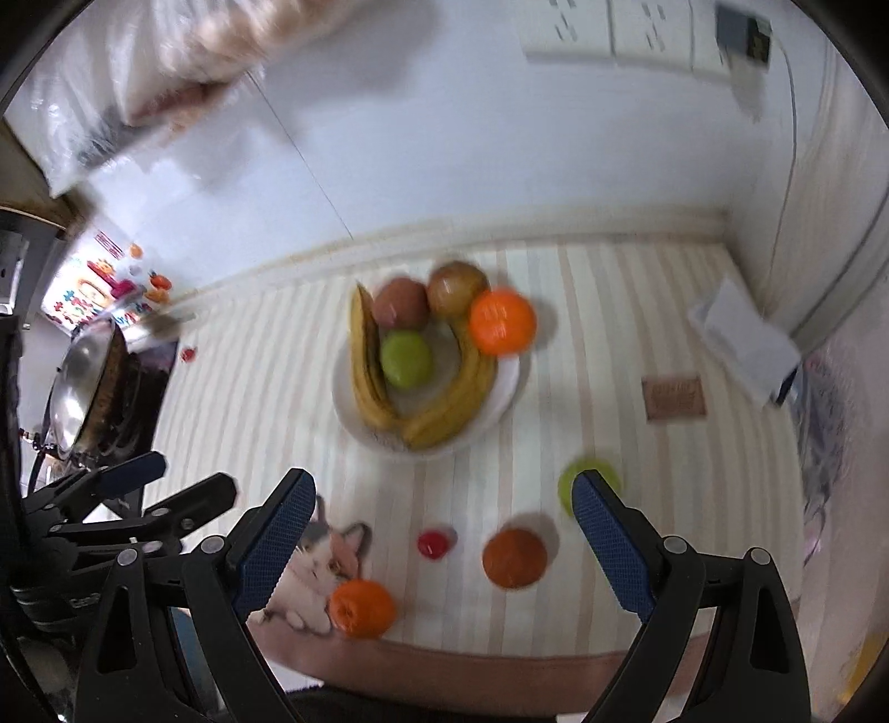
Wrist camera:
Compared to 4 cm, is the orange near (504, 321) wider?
yes

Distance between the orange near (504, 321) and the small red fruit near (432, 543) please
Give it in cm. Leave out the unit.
21.8

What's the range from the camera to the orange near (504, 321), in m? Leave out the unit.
0.307

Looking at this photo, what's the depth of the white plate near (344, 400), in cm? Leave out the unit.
37.8

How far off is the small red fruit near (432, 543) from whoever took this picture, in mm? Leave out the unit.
298

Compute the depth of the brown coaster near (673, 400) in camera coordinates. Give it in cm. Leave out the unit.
31.2

